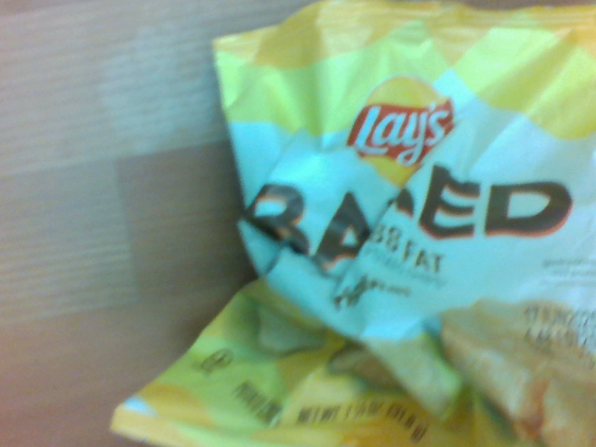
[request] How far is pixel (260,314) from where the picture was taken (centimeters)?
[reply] Roughly 18.2 cm.
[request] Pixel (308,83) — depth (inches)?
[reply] Roughly 6.4 in.
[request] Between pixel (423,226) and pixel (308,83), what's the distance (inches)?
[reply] Roughly 1.6 in.
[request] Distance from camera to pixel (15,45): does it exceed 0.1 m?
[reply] Yes.
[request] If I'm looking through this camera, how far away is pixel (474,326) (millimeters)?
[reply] Roughly 152 mm.
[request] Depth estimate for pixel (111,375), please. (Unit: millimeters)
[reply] Roughly 206 mm.
